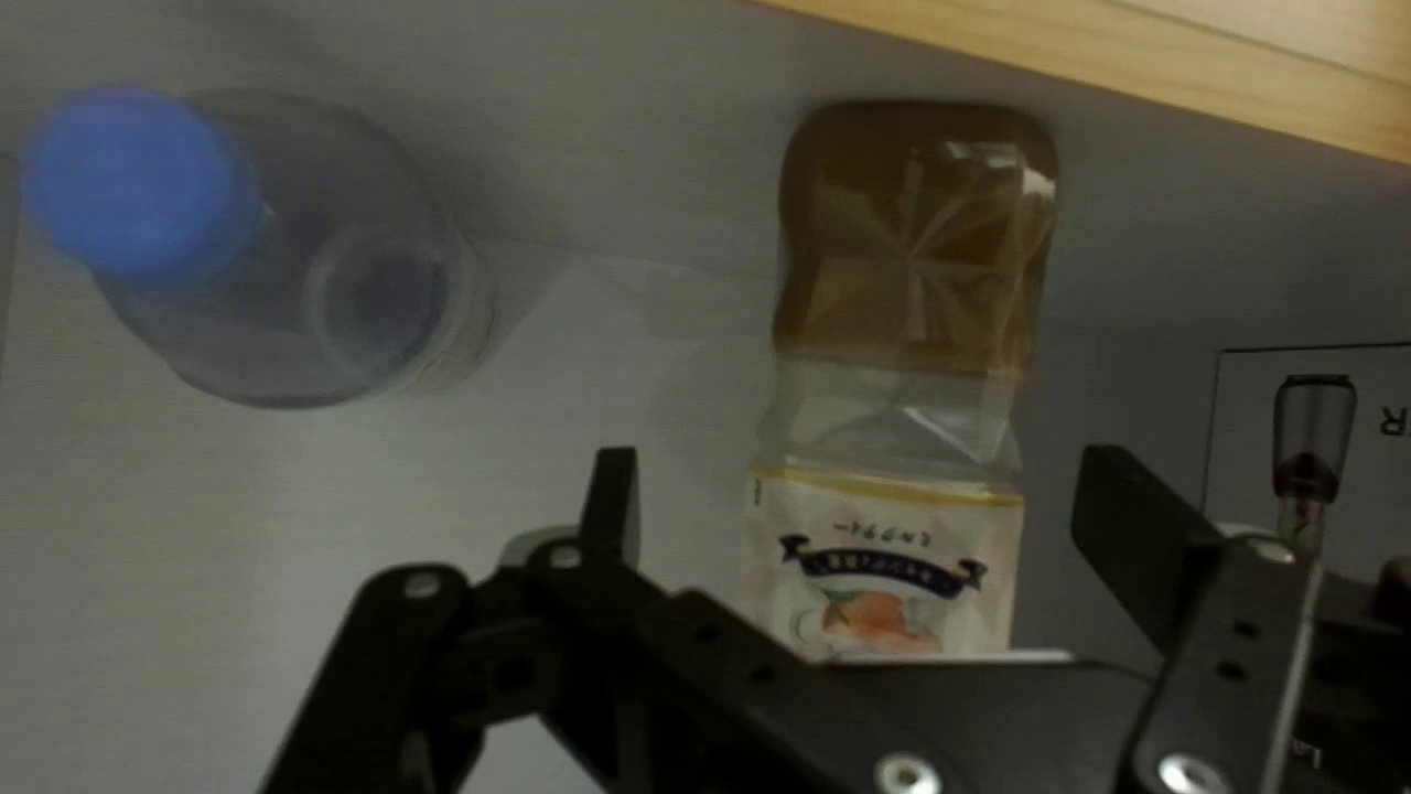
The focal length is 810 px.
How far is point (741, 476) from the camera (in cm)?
41.1
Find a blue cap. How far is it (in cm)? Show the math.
Position in the image: (142, 181)
Edge pixels: (128, 278), (158, 96)
Span in pixels = sqrt((158 - 128)**2 + (278 - 96)**2) = 184 px
Physical span ~ 3.0 cm
Distance = focal length * physical span / span in pixels = 810 * 3.0 / 184 = 13.2 cm
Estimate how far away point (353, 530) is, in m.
0.37
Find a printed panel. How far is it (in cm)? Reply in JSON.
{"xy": [1317, 442], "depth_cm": 42.6}
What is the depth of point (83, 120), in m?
0.12
